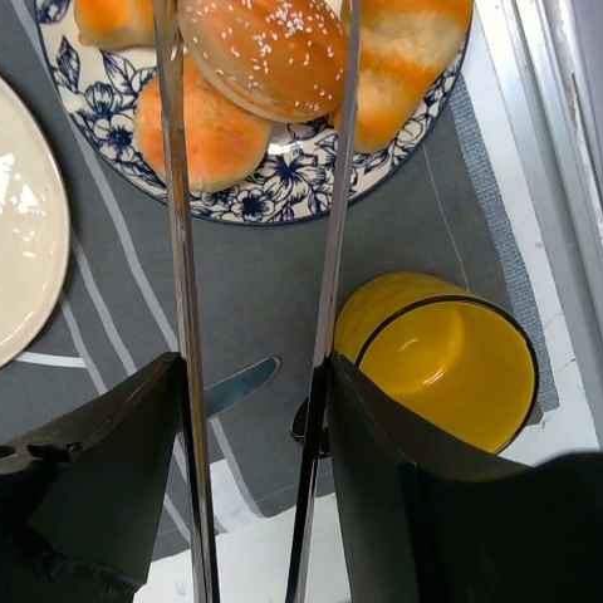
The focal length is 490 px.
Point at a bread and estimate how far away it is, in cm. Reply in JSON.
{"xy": [271, 53], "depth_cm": 19.3}
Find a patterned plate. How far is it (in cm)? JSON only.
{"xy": [99, 84], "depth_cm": 25.8}
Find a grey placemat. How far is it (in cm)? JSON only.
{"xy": [434, 222], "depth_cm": 28.7}
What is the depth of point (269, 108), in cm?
21.6
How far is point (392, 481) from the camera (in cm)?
6.8
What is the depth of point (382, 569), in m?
0.075
